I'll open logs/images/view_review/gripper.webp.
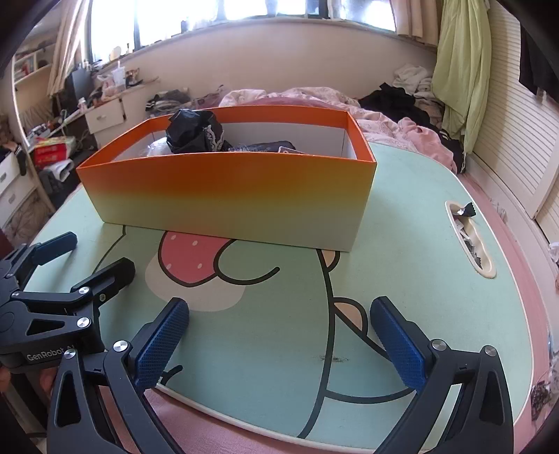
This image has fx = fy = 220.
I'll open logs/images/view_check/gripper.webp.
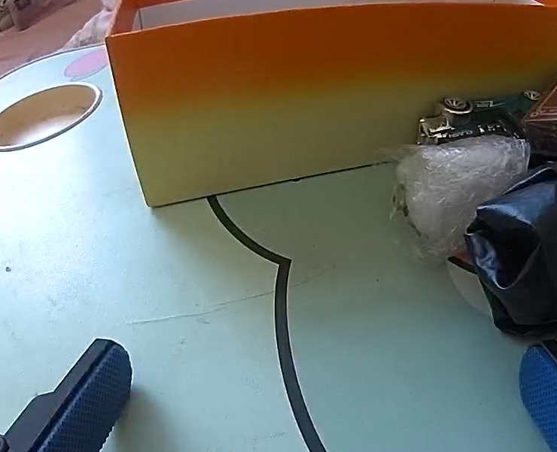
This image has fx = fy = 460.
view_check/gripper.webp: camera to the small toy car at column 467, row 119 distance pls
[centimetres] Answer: 16.1 centimetres
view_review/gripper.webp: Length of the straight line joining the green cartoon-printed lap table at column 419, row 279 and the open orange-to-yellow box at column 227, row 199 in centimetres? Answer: 14.8 centimetres
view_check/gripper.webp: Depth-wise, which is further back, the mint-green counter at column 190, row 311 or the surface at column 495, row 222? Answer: the mint-green counter at column 190, row 311
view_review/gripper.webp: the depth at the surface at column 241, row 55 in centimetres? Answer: 91.7 centimetres
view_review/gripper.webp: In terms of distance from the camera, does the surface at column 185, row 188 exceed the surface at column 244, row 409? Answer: yes
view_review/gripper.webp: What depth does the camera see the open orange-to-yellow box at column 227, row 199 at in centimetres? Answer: 13.2 centimetres
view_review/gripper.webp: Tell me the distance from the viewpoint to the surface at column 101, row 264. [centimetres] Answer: 13.5 centimetres
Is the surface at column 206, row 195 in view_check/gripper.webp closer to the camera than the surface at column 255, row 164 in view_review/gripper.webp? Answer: no
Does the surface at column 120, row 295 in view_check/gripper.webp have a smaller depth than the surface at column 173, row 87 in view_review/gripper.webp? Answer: yes
